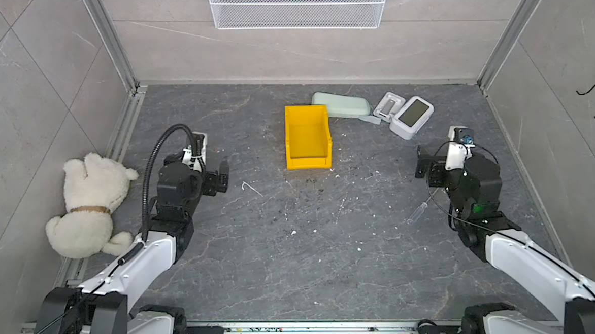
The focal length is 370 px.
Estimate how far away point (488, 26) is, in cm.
110.9
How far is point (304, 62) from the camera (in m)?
1.213
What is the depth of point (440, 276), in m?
0.846
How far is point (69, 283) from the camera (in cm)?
85.6
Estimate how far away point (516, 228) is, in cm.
62.4
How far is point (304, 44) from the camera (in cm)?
116.5
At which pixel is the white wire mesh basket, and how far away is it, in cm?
(235, 1), 102.4 cm
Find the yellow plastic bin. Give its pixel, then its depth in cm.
(309, 145), 111.2 cm
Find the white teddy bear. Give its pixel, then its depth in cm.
(96, 184), 89.2 cm
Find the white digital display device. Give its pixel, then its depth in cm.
(416, 114), 109.4 cm
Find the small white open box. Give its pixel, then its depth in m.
(386, 109), 1.144 m
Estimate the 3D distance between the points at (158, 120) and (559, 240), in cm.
115.2
